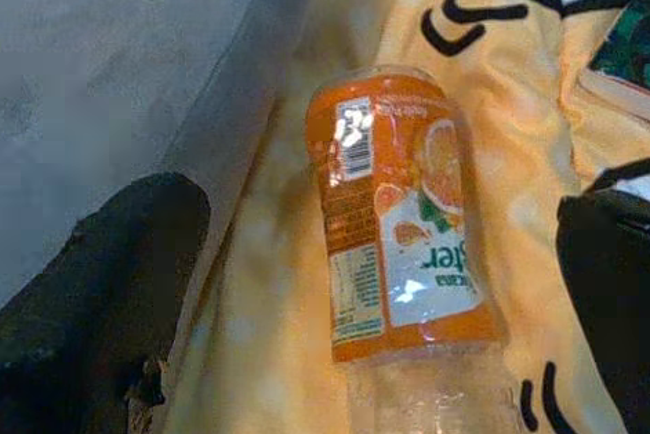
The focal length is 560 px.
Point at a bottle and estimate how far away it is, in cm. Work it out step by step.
Pixel: (407, 246)
Edge pixels: (332, 302), (473, 275)
Size in the image = √((473 - 332)² + (302 - 275)²) = 144 px
True size ≈ 4.7 cm
Distance = focal length · true size / size in the image = 560 · 4.7 / 144 = 18.3 cm
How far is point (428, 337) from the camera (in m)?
0.171
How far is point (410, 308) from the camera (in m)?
0.174
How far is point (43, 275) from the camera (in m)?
0.070
